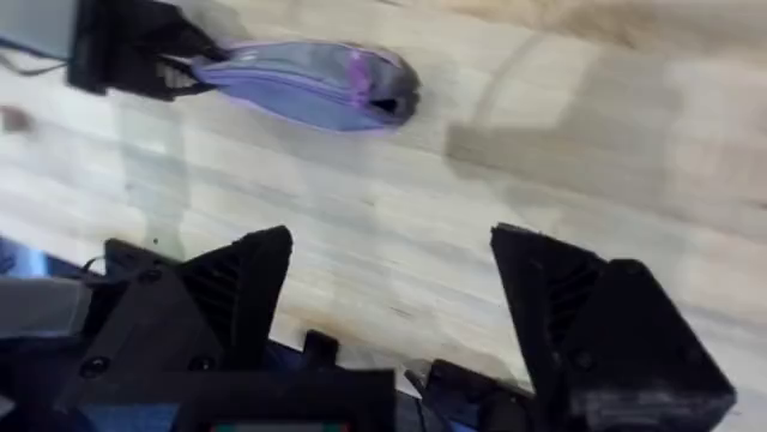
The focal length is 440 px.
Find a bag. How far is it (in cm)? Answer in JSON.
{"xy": [337, 85], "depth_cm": 37.8}
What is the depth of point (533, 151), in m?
0.435
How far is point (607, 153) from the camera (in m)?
0.415
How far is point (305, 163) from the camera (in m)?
0.515
